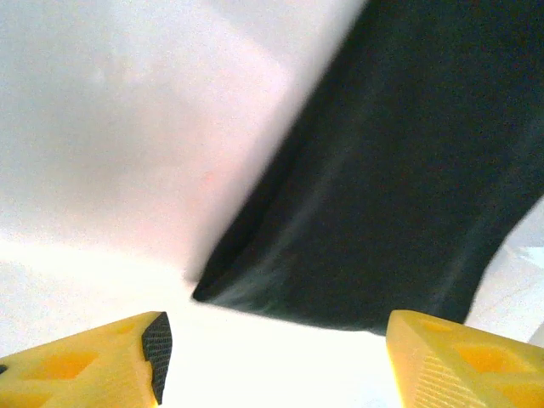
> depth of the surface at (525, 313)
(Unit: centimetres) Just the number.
47.1
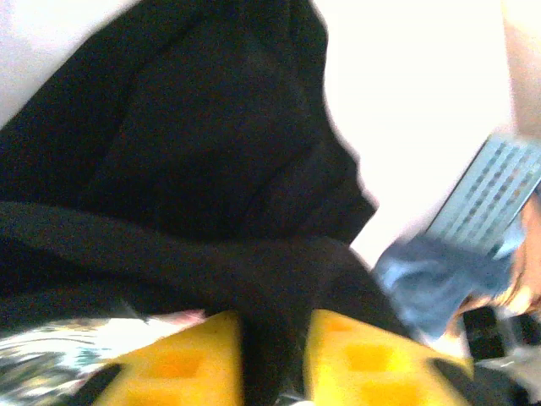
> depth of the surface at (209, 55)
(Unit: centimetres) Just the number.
16.6
